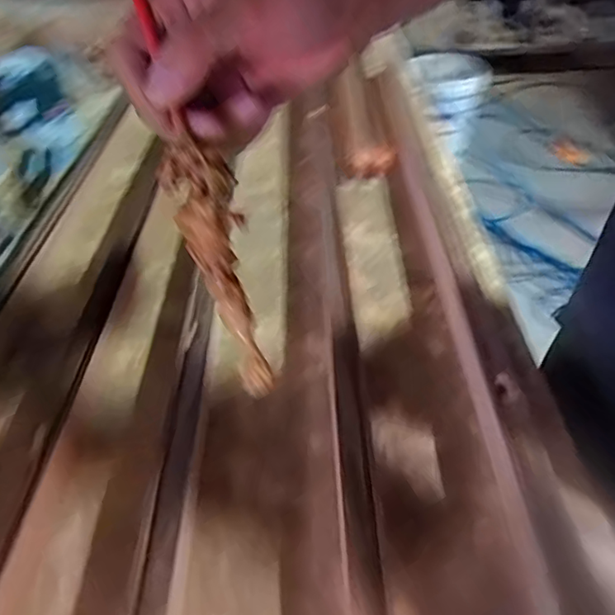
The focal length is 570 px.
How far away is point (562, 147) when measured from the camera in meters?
2.38

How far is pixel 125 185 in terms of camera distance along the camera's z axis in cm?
88.3

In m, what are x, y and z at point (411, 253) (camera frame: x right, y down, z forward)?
(0.133, -0.071, 0.742)

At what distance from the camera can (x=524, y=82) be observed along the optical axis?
2.61 metres

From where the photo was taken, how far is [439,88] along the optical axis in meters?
2.01

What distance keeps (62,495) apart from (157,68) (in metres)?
0.37

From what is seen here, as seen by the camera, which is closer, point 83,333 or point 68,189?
point 83,333

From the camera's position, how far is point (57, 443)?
1.638 feet

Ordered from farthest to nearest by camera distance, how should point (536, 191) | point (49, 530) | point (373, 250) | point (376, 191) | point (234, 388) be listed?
point (536, 191) → point (376, 191) → point (373, 250) → point (234, 388) → point (49, 530)

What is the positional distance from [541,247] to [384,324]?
150.9 cm

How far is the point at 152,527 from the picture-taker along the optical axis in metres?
0.43

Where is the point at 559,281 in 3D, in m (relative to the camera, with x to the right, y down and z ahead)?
(0.744, -0.081, 1.736)

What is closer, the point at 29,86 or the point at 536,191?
the point at 29,86

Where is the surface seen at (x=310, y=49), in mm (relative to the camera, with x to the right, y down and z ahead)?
(2, -135, 295)

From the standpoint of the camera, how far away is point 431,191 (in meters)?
0.79

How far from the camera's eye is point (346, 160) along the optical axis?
0.86m

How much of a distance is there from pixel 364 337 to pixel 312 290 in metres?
0.09

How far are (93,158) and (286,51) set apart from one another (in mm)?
669

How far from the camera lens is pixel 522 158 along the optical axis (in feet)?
7.75

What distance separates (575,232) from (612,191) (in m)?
0.27

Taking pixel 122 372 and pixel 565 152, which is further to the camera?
pixel 565 152

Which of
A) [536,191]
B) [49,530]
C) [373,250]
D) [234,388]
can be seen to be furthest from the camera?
[536,191]

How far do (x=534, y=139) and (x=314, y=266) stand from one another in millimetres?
2040
